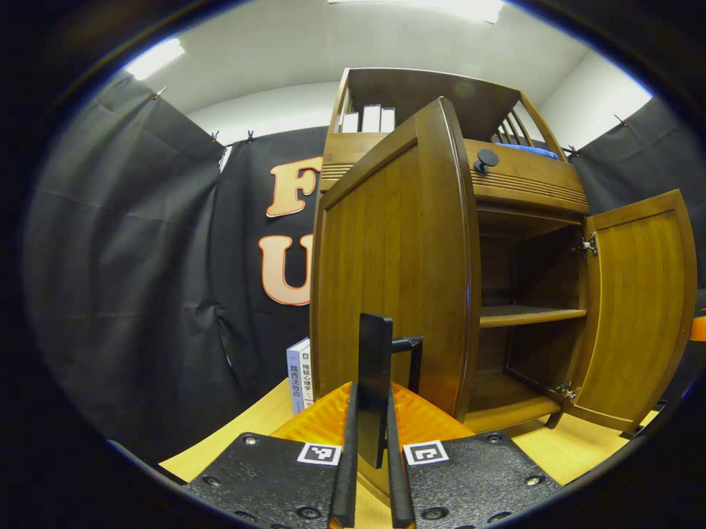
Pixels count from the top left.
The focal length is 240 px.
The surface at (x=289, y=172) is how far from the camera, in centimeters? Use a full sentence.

The surface at (x=289, y=172) is at a depth of 96 centimeters.

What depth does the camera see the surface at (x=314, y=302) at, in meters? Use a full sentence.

Along the camera's viewing axis, the surface at (x=314, y=302) is 0.37 meters out.

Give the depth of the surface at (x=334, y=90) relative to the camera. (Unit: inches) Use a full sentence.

The estimated depth of the surface at (x=334, y=90) from the camera is 48 inches.

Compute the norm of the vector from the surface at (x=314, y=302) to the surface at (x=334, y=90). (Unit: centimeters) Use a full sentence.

A straight line from the surface at (x=314, y=302) to the surface at (x=334, y=90) would be 170 centimeters long.

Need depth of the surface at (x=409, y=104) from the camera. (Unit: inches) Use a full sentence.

The z-distance from the camera to the surface at (x=409, y=104) is 25 inches.

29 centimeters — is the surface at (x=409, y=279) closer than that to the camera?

yes

